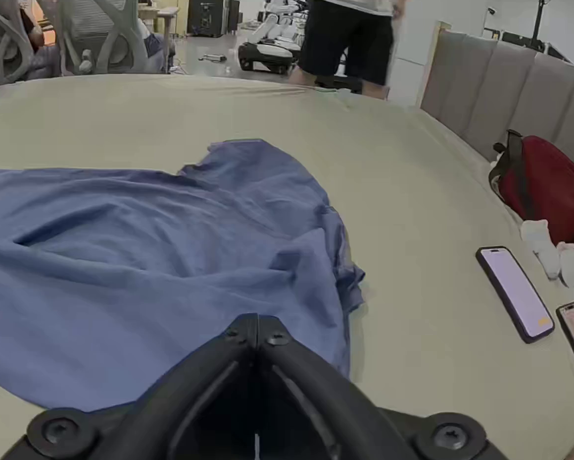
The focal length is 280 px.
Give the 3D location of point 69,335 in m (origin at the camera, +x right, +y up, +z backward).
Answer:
(-0.180, -0.098, -0.183)

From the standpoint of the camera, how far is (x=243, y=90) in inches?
30.72

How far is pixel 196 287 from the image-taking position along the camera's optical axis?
0.23 metres

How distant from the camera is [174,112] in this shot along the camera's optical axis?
577 millimetres

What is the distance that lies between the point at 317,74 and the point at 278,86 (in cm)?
42.8

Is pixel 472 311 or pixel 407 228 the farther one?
pixel 407 228

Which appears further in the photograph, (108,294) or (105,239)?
(105,239)

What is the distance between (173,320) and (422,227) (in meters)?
0.35

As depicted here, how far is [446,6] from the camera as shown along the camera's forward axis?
1.96 m

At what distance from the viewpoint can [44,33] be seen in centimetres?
95.2

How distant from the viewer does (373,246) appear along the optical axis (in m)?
0.35

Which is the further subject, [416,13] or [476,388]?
[416,13]

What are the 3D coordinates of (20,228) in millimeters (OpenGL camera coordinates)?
(-314, -11, -234)

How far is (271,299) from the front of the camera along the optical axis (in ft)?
0.78

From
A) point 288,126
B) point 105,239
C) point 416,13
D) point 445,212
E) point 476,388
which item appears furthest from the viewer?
point 416,13

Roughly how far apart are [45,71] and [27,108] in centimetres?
101.9

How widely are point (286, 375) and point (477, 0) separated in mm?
3583

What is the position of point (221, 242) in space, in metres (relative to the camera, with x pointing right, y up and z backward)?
(-0.070, -0.014, -0.299)

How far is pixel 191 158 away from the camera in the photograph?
17.03 inches

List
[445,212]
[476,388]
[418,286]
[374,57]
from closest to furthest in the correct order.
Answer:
[476,388] → [418,286] → [445,212] → [374,57]

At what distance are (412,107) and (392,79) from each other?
206.1 cm

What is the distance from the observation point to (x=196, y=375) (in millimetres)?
71

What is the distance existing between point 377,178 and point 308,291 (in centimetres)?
31.2
